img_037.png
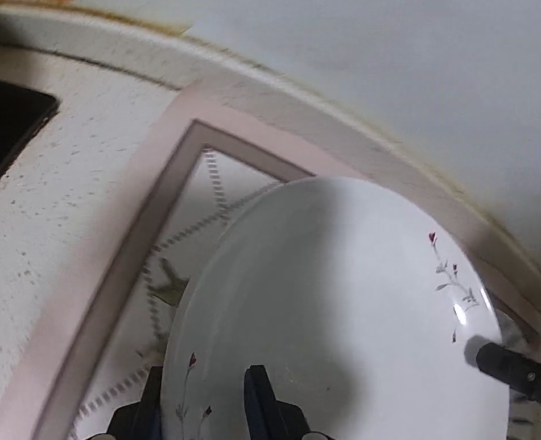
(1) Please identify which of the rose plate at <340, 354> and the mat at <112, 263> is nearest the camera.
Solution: the rose plate
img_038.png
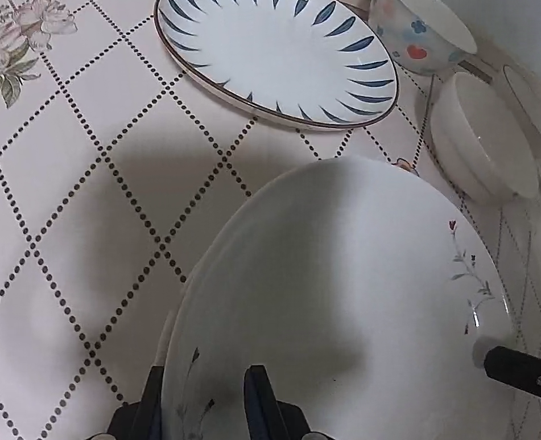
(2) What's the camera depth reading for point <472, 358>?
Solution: approx. 17.2 cm
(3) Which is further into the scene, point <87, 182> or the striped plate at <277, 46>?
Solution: the striped plate at <277, 46>
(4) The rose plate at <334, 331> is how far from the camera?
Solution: approx. 15.7 cm
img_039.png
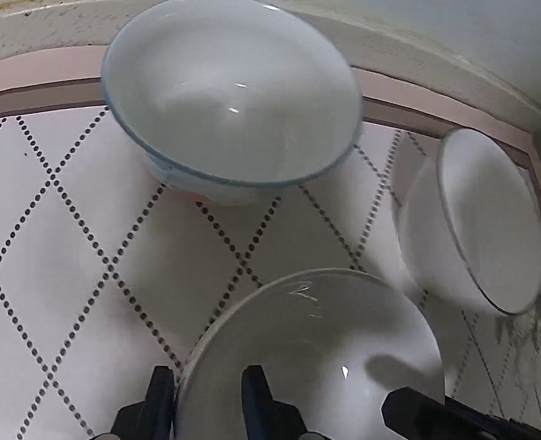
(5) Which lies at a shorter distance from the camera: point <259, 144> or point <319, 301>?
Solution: point <319, 301>
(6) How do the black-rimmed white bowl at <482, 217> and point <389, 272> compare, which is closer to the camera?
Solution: point <389, 272>
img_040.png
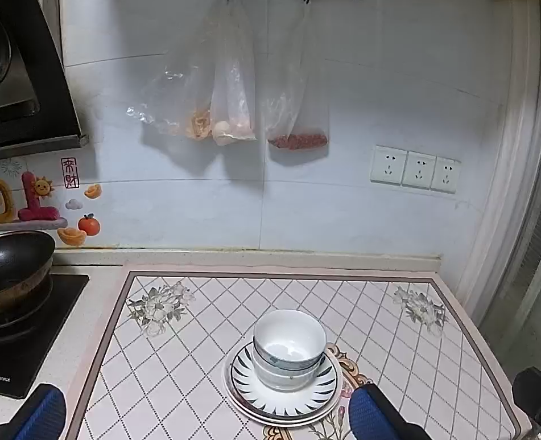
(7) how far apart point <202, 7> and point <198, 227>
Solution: approx. 51.6 cm
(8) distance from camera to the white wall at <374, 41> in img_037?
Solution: approx. 22.1 cm
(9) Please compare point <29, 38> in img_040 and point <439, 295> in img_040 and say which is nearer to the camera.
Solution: point <29, 38> in img_040
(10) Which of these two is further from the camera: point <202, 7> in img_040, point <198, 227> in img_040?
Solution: point <198, 227> in img_040
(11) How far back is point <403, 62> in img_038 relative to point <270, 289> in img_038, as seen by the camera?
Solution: approx. 15.6 cm
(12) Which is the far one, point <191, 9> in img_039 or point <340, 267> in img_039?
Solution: point <340, 267> in img_039
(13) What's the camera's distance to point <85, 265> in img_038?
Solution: approx. 14.9 cm
